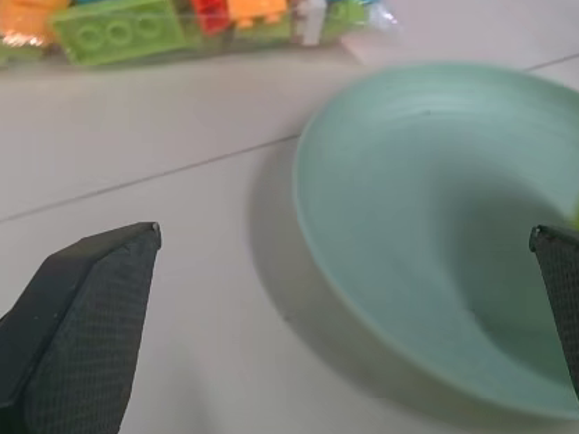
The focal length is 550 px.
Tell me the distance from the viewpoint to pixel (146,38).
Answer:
29.1 centimetres.
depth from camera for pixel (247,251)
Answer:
22.9 centimetres.
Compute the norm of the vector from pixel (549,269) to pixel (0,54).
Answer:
29.1 centimetres.
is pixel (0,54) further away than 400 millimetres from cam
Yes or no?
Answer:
No.
